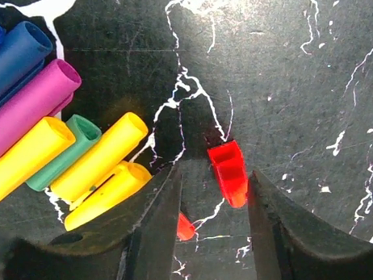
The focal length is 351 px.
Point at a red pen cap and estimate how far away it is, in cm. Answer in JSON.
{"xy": [228, 171], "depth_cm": 15.2}
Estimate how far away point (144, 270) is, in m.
0.08
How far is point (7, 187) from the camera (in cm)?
11.9
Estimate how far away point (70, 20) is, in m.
0.10
